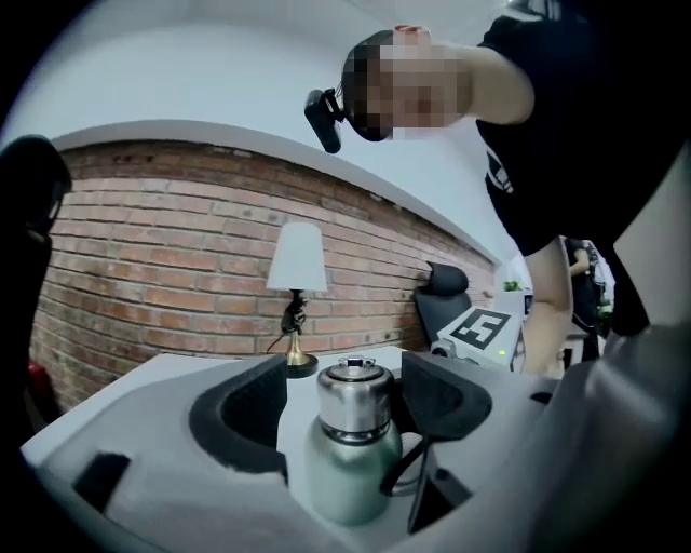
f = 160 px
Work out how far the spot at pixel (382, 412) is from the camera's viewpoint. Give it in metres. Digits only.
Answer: 0.091
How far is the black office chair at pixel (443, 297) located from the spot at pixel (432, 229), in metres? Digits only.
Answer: 0.497
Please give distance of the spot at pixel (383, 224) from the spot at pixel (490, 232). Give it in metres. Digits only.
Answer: 1.630
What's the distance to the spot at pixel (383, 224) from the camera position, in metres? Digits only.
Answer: 0.777
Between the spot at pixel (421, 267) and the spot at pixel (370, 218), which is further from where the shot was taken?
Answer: spot at pixel (421, 267)
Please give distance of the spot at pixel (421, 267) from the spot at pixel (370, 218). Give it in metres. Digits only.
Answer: 0.413
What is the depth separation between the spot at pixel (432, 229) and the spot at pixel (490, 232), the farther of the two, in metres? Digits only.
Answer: 0.460
